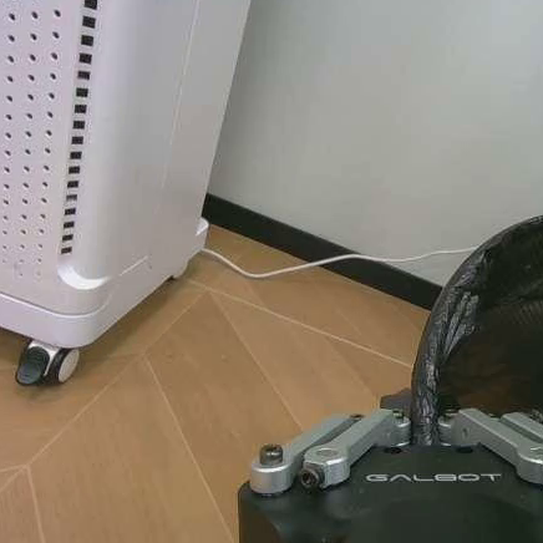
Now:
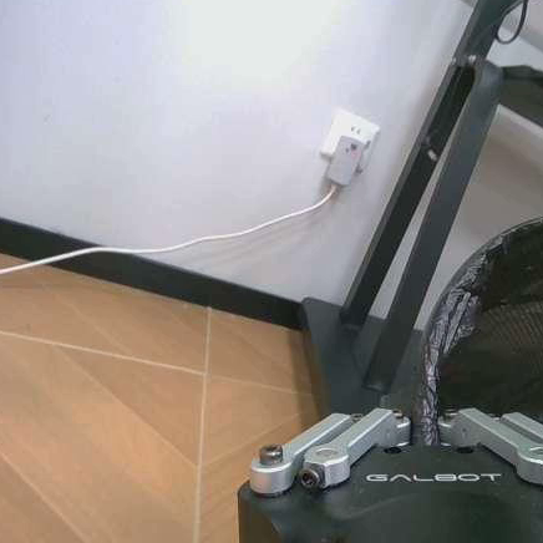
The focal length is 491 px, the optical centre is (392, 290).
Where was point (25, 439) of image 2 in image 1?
[310, 408]
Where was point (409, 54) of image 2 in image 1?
out of view
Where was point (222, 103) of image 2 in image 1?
[467, 134]
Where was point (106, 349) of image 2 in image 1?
[358, 342]
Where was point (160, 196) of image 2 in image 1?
[405, 213]
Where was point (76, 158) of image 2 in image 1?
[346, 181]
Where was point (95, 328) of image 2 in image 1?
[350, 323]
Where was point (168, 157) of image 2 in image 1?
[416, 181]
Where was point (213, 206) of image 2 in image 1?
[448, 223]
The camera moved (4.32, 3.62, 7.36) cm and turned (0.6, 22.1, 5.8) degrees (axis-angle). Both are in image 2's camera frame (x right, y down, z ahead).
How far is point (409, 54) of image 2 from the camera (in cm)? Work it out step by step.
In image 1: out of view, so can't triangulate
Estimated depth ≈ 86.3 cm
